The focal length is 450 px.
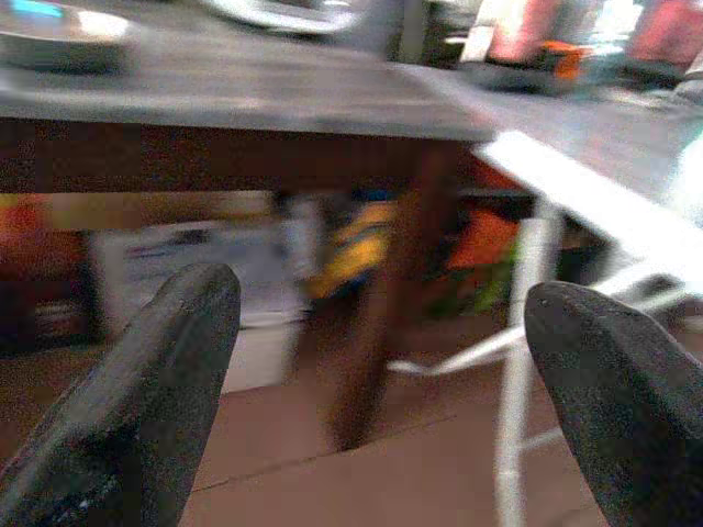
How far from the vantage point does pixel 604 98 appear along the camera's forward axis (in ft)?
2.57

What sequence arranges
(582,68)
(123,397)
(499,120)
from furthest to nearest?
(582,68) > (499,120) > (123,397)

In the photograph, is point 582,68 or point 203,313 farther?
point 582,68

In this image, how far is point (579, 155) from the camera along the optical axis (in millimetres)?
455

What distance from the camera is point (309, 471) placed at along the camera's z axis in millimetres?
862

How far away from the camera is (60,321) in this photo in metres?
0.98

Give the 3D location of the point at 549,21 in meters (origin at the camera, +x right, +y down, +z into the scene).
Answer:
(0.355, -0.440, 0.803)

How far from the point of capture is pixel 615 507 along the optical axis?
7.0 centimetres

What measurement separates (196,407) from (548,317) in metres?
0.07

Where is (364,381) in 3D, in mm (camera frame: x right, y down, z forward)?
(17, 206, 780)

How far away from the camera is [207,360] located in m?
0.08

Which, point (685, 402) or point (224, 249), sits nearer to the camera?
point (685, 402)

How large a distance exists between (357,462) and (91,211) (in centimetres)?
72.2

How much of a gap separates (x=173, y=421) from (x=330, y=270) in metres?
1.02

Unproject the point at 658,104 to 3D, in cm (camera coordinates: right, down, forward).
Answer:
(56.9, -29.8, 82.7)

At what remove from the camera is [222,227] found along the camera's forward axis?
0.99 metres

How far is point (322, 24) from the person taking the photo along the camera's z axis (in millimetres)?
727

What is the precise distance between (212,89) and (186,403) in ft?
1.32

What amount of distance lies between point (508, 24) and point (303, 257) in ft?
2.07

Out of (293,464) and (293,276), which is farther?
(293,276)

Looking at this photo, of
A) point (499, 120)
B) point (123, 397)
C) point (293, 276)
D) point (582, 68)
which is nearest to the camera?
point (123, 397)

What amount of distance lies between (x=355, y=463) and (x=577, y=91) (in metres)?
0.82

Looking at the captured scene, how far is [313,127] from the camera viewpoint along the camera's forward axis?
16.08 inches
